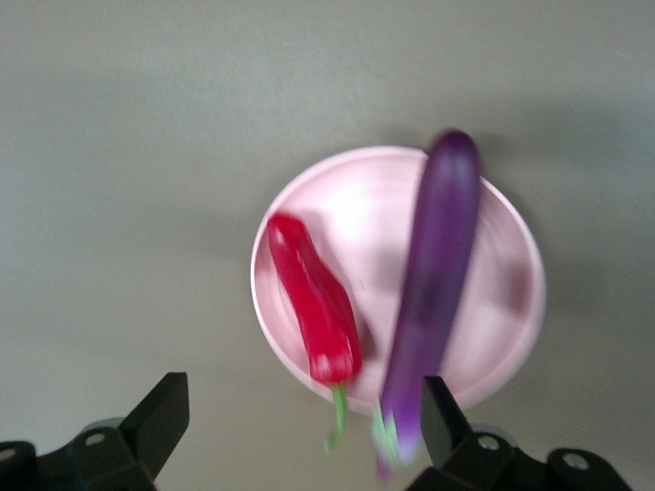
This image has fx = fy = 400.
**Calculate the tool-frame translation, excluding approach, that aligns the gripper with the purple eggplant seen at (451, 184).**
75 mm to the right, 93 mm up

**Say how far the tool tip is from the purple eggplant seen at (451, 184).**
~131 mm

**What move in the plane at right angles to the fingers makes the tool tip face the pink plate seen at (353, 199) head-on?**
26 mm to the right, 87 mm up

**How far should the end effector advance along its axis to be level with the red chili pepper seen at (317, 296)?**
~103 mm

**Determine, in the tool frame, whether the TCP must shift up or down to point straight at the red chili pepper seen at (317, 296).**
up

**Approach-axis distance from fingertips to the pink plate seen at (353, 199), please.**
~122 mm

